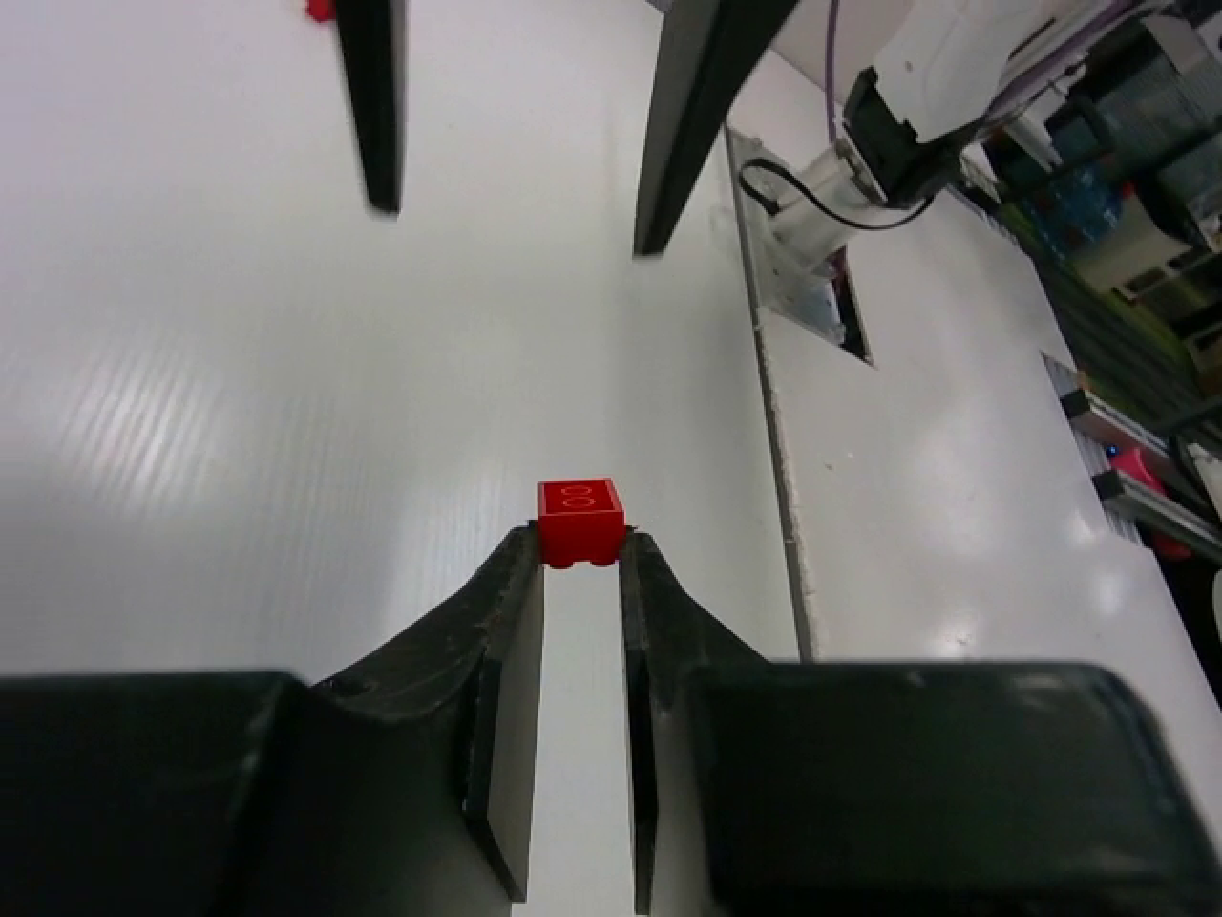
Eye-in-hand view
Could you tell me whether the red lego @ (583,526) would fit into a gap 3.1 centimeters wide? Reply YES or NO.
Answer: YES
